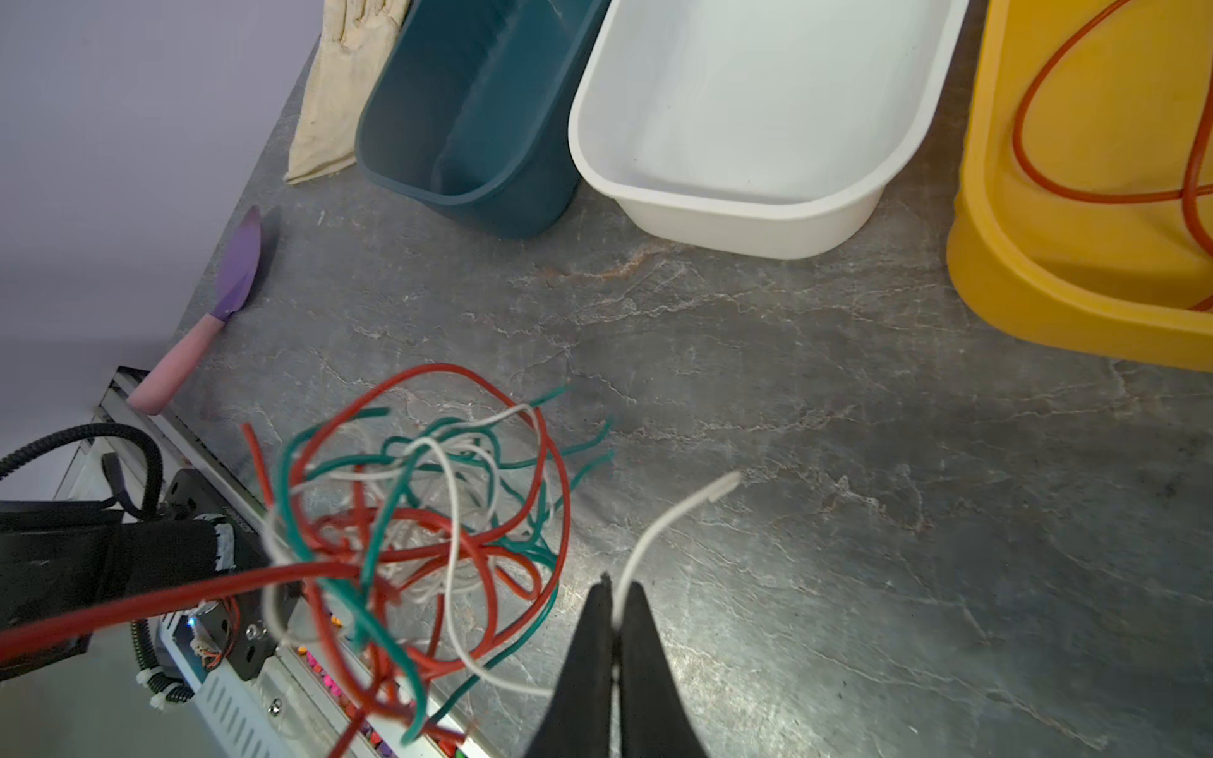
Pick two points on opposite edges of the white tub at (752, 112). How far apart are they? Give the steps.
Physical span ≈ 15.7 cm
Edge pixels: (569, 129), (926, 129)
Span in pixels = 926 - 569 = 357 px
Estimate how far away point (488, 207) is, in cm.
25.0
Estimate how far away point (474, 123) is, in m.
0.349
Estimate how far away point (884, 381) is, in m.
0.201
